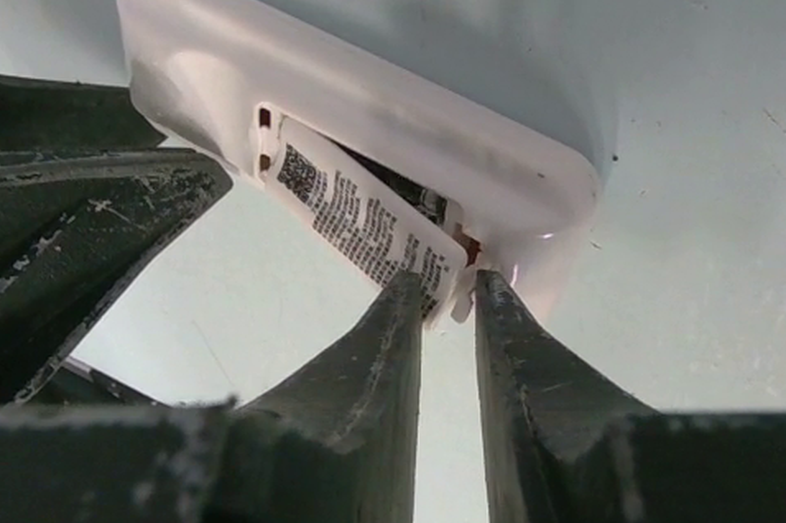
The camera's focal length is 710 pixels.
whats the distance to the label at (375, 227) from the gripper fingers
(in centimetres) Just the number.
2.0

